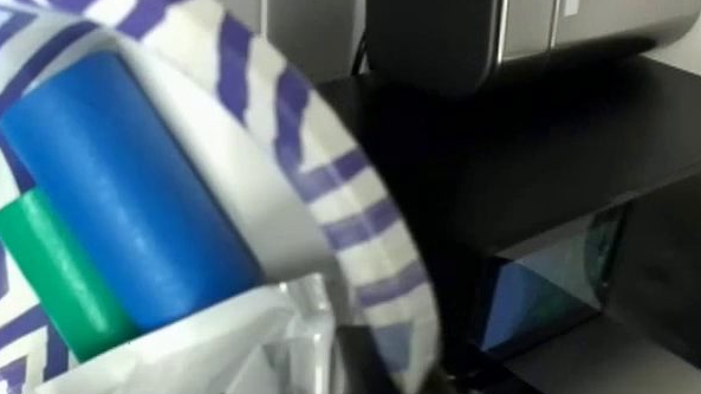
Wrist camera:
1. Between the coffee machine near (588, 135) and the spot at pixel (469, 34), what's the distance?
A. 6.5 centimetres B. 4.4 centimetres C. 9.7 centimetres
C. 9.7 centimetres
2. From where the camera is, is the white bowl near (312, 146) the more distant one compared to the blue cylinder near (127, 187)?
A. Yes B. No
B. No
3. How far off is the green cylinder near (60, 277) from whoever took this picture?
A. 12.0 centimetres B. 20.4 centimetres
B. 20.4 centimetres
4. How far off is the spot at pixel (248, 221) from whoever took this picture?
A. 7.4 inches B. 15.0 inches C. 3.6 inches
A. 7.4 inches
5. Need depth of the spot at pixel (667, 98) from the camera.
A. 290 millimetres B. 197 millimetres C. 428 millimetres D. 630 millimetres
D. 630 millimetres
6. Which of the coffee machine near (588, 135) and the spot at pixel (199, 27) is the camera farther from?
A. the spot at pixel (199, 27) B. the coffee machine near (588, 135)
B. the coffee machine near (588, 135)
